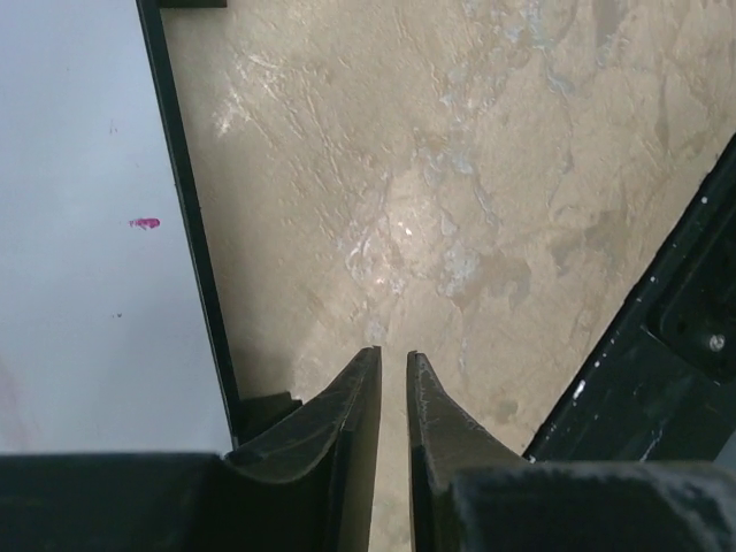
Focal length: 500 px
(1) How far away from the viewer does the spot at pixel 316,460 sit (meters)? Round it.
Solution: 0.07m
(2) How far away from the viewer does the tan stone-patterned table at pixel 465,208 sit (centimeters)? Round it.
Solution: 21cm
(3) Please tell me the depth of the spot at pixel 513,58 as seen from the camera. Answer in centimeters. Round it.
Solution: 20cm
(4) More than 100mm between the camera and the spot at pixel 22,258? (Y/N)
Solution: Y
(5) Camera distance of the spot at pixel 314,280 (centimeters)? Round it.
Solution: 20cm
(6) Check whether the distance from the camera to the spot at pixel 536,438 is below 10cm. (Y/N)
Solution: N
